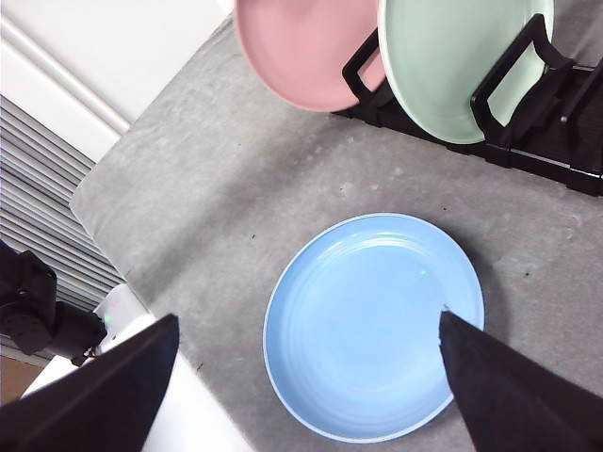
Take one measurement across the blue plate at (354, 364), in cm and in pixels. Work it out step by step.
Actual size: about 19.5 cm
Edges: (323, 434), (417, 219)
Size in pixels = sqrt((417 - 323)^2 + (434 - 219)^2) = 235 px
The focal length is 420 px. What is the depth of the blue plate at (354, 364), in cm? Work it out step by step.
Depth = focal length * actual size / size in pixels = 420 * 19.5 / 235 = 34.9 cm
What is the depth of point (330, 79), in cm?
49.6
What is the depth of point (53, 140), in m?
1.375
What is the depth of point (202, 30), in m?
1.515
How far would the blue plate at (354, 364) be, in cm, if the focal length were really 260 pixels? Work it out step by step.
Depth = focal length * actual size / size in pixels = 260 * 19.5 / 235 = 21.6 cm
